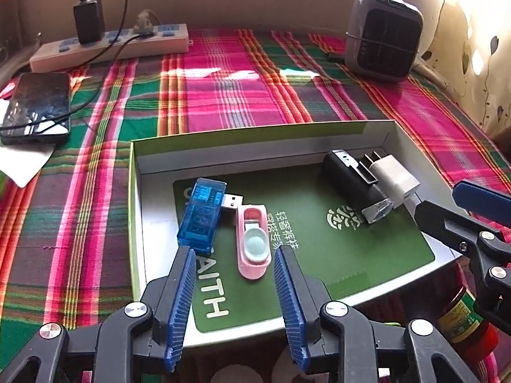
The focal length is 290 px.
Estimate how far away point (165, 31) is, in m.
0.400
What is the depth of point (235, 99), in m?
0.309
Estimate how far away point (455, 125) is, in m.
0.337
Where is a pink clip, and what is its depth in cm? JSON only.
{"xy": [252, 238], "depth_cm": 16.5}
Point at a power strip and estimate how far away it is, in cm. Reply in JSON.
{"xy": [171, 39], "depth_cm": 37.8}
